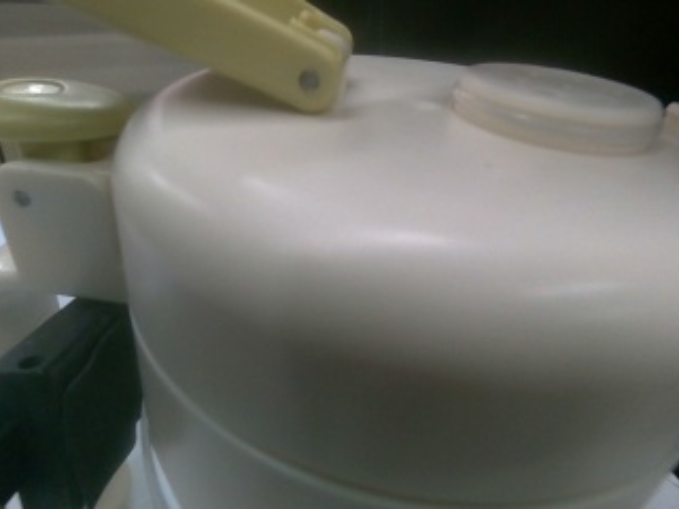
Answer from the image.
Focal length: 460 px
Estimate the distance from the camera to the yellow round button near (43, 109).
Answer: Around 6.4 centimetres.
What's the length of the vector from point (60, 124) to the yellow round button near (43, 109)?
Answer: Around 0.3 centimetres.
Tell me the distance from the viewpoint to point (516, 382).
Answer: Around 4.5 centimetres.
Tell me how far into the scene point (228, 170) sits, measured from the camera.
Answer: Around 5.3 centimetres.
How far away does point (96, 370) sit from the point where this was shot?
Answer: Around 6.6 centimetres.
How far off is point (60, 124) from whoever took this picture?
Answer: Around 6.5 centimetres.
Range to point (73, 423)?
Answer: Around 6.2 centimetres.
